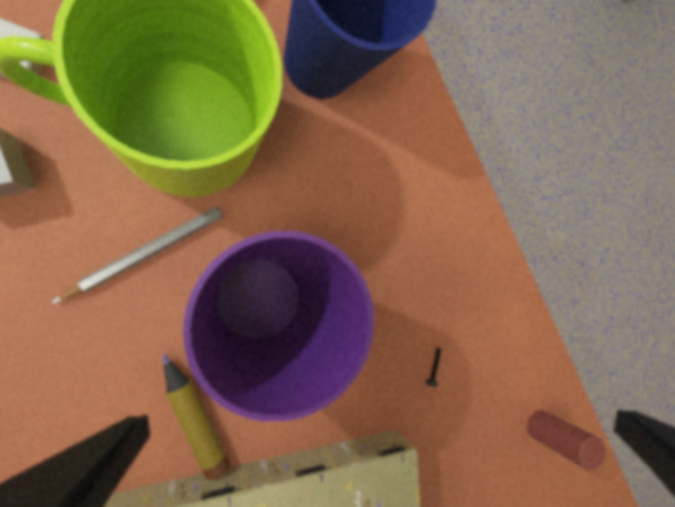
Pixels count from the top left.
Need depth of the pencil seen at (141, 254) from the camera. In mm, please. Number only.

270

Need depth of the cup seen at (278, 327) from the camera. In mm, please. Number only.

300

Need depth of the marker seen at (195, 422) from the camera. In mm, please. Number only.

272

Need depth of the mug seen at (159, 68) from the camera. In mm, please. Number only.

276

